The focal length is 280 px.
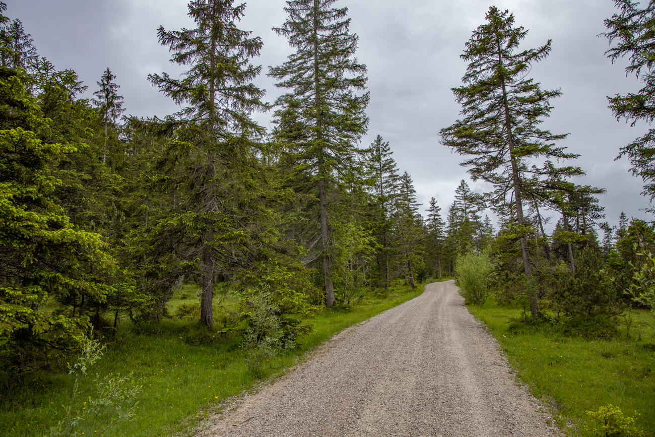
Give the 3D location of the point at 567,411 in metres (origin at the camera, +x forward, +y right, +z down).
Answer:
(5.32, 4.60, 3.69)

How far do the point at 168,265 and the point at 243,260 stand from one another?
8.08ft

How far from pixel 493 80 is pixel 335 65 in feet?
29.9

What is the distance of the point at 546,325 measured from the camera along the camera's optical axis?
11.5 m

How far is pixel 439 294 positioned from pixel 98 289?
1046 inches

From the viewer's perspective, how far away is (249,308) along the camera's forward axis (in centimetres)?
942

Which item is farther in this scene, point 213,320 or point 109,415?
point 213,320

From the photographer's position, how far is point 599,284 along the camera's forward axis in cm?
1064

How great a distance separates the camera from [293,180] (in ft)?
57.3

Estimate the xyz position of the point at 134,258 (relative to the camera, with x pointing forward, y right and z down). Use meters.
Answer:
(9.54, -6.63, 1.37)

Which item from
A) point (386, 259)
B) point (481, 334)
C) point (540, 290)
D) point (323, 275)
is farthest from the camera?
point (386, 259)

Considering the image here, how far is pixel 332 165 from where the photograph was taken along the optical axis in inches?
685

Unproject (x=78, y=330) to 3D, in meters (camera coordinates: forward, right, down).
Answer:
(5.30, -4.75, 2.15)

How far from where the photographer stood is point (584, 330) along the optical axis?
34.9 ft

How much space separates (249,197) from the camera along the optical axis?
402 inches

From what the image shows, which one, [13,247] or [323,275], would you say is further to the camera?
[323,275]

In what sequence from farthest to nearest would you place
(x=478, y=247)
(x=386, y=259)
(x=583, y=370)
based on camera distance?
(x=478, y=247), (x=386, y=259), (x=583, y=370)

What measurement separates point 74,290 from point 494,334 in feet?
45.5

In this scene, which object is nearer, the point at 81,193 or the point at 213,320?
the point at 81,193

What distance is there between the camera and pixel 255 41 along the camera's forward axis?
11.0m

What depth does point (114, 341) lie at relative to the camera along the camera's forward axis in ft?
27.5

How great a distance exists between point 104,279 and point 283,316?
17.1ft

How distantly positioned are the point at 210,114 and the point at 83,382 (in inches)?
359
